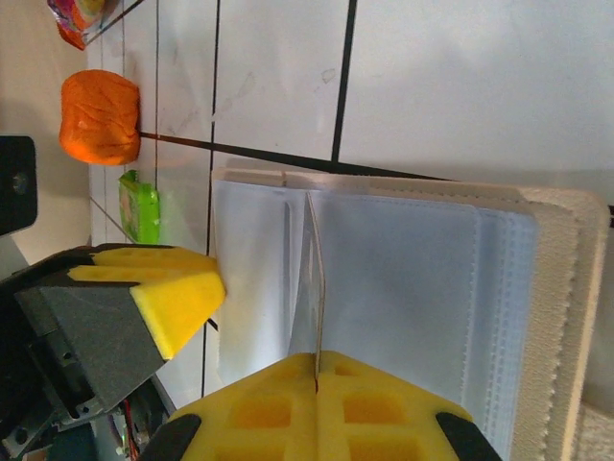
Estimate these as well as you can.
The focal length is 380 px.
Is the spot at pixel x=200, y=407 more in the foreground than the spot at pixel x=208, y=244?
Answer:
Yes.
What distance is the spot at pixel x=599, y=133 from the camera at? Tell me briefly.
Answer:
Close to 7.0 cm.
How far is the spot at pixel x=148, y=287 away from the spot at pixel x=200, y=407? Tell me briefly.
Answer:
Roughly 9.4 cm.
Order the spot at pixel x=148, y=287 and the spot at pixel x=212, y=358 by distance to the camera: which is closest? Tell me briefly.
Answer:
Looks like the spot at pixel x=148, y=287.
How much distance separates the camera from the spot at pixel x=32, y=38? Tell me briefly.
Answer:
It's roughly 51.7 cm from the lens.
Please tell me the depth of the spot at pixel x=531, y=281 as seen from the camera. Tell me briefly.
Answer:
Roughly 7.5 cm from the viewpoint.
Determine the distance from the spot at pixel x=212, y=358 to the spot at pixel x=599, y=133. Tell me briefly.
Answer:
Approximately 21.1 cm.
